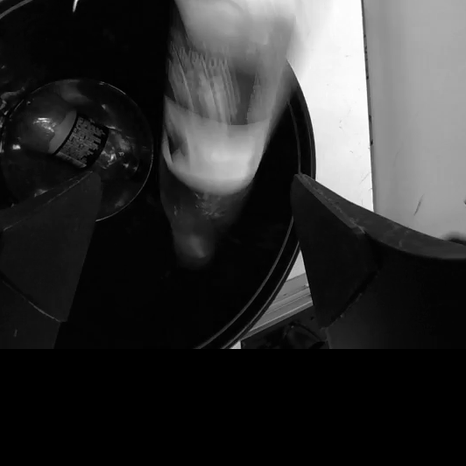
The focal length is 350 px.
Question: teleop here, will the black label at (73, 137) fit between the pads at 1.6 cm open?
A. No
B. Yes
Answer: A. No

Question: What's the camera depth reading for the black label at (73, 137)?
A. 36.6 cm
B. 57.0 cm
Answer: A. 36.6 cm

